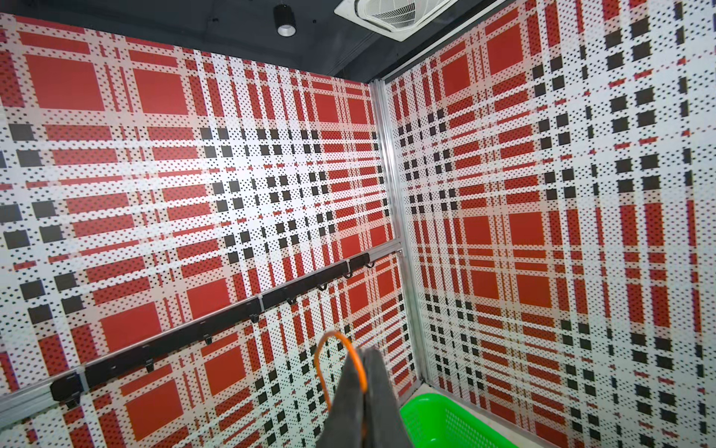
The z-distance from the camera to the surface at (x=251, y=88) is 559 mm.
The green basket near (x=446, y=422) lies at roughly 631 mm from the camera.
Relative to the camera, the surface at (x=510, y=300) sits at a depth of 645 mm.
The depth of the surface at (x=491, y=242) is 654 mm.
